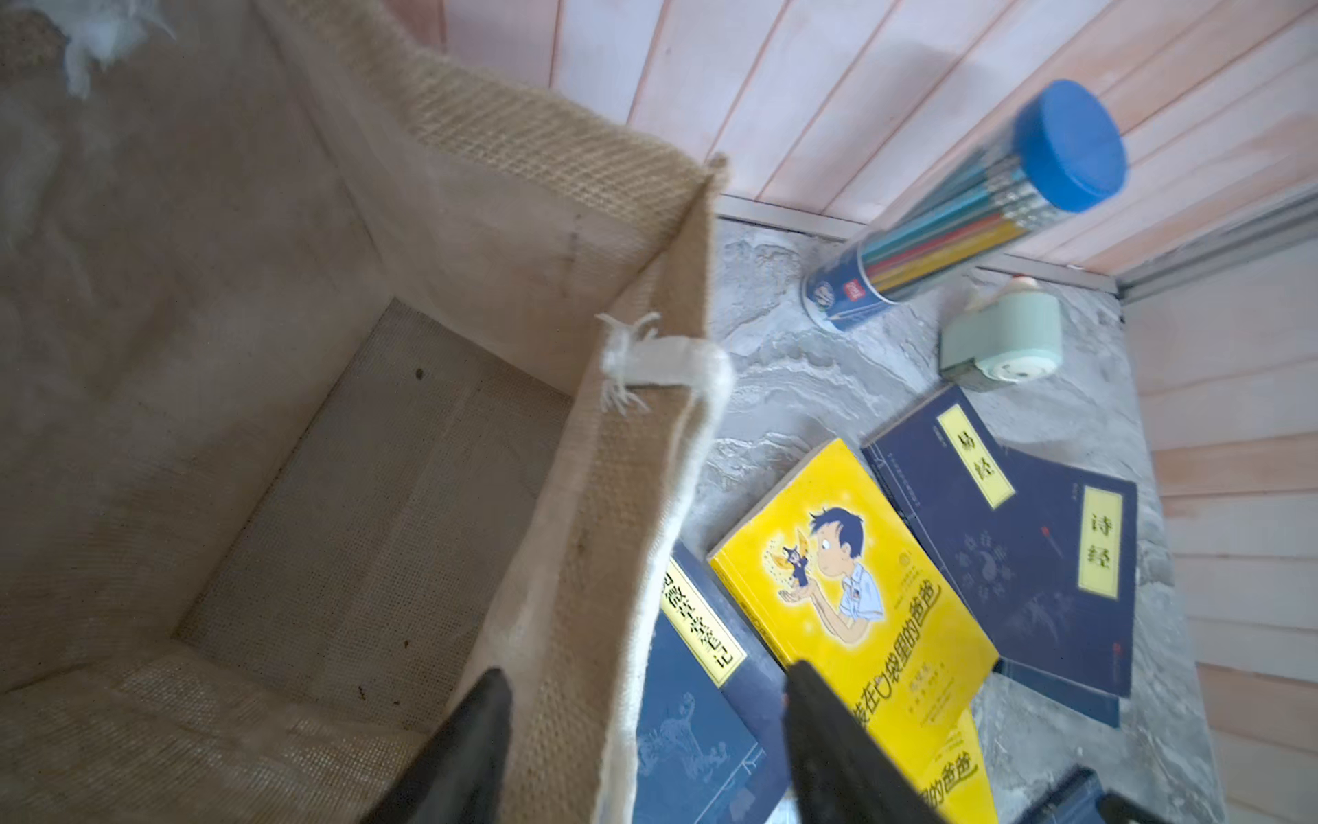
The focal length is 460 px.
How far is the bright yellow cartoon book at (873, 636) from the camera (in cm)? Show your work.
Physical size ≈ 21.9 cm
Edge pixels: (770, 492), (947, 738)
Size in pixels = √((947 - 770)² + (738 - 492)²) = 303 px
Depth = focal length × physical size / size in pixels = 460 × 21.9 / 303 = 33.2 cm
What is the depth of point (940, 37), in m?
0.314
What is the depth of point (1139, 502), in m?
0.517
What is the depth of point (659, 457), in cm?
11.8
